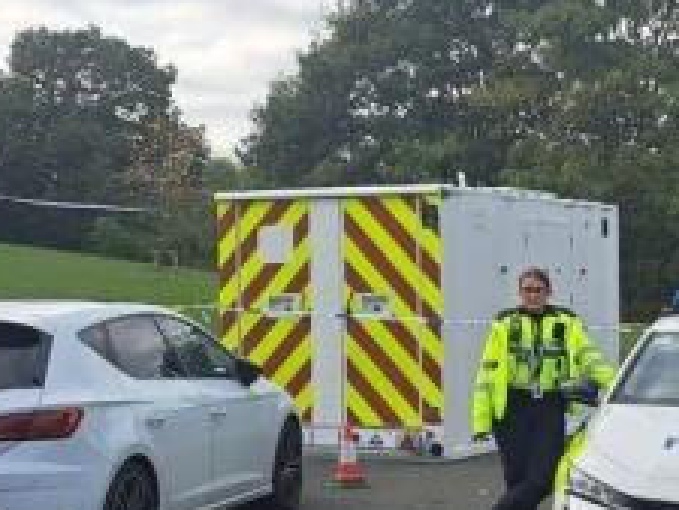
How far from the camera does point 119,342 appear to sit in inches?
332

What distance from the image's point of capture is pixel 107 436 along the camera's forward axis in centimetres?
768

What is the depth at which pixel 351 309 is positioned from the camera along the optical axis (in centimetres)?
1365

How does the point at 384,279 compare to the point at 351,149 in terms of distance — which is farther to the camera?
the point at 351,149

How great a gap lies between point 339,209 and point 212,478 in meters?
4.96

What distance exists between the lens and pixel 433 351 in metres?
13.4

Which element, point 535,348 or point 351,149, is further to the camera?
point 351,149

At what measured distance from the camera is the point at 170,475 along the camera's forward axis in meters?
8.44

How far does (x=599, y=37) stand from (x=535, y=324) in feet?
90.2

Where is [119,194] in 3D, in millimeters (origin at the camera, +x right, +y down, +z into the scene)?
(-9395, -2578, 68117)

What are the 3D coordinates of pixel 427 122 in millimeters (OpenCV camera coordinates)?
(2480, -3723, 42564)

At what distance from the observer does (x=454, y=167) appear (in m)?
39.2

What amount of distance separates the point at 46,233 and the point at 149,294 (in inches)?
1218

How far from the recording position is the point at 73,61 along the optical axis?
7300 cm

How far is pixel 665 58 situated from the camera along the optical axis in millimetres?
34218

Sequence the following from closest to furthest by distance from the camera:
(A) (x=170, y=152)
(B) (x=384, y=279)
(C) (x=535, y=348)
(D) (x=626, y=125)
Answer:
(C) (x=535, y=348)
(B) (x=384, y=279)
(D) (x=626, y=125)
(A) (x=170, y=152)

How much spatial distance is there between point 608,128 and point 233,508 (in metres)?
26.1

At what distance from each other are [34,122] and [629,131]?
40.0 m

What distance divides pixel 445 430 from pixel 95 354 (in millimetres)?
5945

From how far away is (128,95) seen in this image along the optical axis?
7382cm

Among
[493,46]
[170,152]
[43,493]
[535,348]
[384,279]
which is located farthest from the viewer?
[170,152]

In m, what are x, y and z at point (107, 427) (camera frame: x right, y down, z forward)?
(-1.13, 0.86, 7.71)
